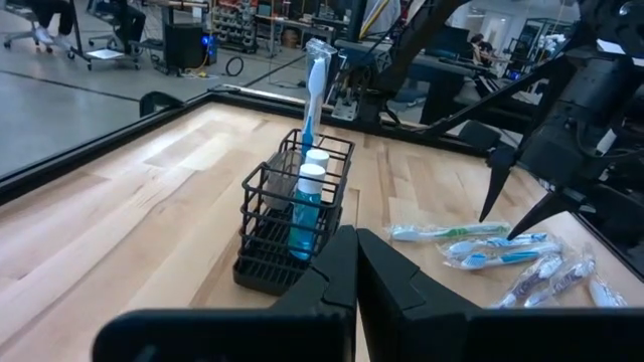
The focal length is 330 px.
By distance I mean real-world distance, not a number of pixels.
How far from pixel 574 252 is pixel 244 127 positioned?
595mm

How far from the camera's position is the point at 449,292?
0.065m

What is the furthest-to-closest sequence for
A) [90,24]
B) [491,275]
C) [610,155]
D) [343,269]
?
[90,24]
[491,275]
[610,155]
[343,269]

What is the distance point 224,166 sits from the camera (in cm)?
50.4

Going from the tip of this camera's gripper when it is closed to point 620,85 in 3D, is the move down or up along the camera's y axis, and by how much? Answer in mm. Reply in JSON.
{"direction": "up", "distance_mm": 107}

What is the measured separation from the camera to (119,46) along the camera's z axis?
140.58 inches

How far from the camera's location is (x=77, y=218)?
0.343 m

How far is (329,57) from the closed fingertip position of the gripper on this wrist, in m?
0.229

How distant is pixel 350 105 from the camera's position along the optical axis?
0.767 m

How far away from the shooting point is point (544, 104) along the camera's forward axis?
0.693 m

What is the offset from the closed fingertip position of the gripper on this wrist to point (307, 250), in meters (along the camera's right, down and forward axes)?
(-0.027, 0.044, 0.201)

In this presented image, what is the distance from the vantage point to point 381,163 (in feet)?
2.048

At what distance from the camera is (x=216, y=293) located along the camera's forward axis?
0.293 metres

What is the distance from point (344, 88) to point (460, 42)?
2.511 ft

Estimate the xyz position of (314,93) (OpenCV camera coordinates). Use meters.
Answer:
(-0.010, -0.085, 0.303)

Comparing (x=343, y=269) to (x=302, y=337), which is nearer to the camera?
(x=302, y=337)

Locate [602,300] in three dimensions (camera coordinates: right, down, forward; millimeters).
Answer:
(320, 134, 371)

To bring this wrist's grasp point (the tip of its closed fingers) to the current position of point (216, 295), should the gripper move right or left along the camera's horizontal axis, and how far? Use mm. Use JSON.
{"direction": "left", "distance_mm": 107}

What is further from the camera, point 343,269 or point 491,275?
point 491,275

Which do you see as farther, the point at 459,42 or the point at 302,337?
the point at 459,42

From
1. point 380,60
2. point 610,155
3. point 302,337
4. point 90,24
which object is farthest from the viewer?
point 90,24

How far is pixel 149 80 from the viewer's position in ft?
11.249

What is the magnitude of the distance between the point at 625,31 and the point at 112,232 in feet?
1.732

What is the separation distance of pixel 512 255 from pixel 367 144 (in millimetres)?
365

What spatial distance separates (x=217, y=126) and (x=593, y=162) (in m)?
0.580

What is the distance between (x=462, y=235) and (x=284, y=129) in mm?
412

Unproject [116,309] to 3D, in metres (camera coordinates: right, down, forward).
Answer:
(-0.168, 0.101, 0.260)
